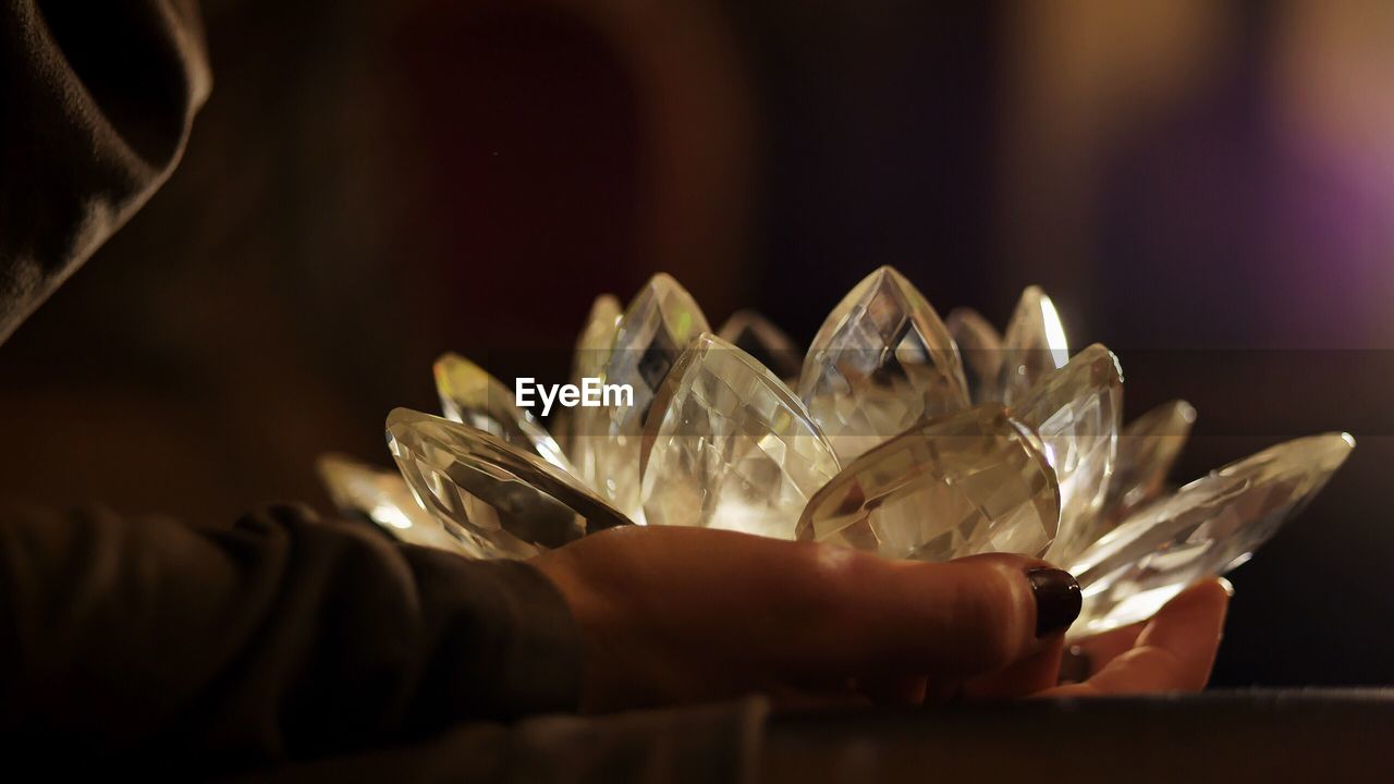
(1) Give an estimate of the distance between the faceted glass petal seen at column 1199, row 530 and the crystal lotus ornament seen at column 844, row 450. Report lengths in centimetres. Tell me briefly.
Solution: roughly 8.3 centimeters
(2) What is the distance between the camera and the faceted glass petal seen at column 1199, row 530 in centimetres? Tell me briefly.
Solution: The camera is 35.6 centimeters from the faceted glass petal seen at column 1199, row 530.
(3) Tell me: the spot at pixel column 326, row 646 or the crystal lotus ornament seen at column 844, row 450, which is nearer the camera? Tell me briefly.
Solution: The spot at pixel column 326, row 646, I think.
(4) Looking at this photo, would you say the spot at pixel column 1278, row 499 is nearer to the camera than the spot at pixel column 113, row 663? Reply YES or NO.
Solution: NO
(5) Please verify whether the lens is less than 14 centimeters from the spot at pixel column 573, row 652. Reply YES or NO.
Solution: NO
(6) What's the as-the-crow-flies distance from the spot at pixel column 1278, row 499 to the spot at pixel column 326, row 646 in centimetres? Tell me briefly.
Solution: I get 21.3 centimeters.
